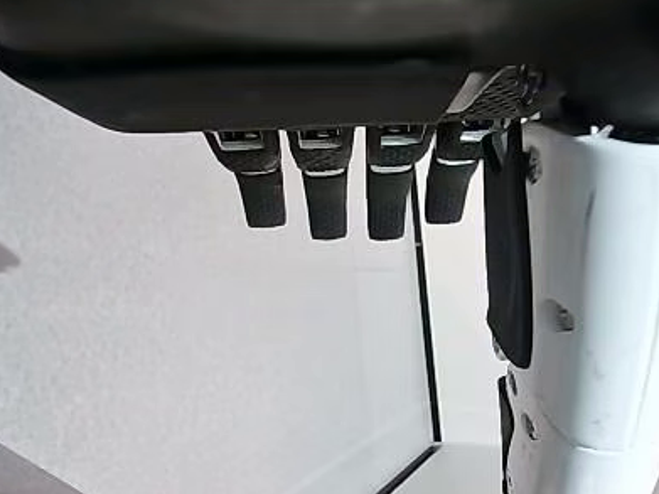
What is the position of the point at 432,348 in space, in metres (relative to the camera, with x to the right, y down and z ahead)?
(0.274, 0.269, 1.413)

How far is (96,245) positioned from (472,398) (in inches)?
41.15

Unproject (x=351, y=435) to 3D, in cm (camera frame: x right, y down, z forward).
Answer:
(4.4, 37.3, 105.3)

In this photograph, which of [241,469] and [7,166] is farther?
[241,469]

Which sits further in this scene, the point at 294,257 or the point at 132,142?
the point at 294,257

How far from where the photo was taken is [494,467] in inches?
46.00

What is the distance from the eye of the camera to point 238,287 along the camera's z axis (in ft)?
2.741

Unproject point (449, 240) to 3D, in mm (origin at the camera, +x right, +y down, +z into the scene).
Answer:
(316, -17, 1410)

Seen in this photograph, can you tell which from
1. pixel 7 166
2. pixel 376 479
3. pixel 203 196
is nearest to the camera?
pixel 7 166

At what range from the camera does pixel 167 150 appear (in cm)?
73.9

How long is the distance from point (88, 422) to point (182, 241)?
0.254 meters

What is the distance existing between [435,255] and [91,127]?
0.970 metres

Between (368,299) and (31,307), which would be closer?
(31,307)

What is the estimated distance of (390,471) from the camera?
1164 mm

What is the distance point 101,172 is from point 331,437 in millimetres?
622

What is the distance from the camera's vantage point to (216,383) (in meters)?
0.771

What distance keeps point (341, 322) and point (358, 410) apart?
0.184 m

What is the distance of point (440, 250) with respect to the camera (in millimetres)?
1418

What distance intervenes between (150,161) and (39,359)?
277 mm

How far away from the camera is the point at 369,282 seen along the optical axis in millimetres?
1195

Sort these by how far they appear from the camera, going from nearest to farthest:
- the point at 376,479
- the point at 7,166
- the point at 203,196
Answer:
the point at 7,166 → the point at 203,196 → the point at 376,479

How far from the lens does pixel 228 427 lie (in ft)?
2.557

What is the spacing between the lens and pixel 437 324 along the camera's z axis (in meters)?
1.412
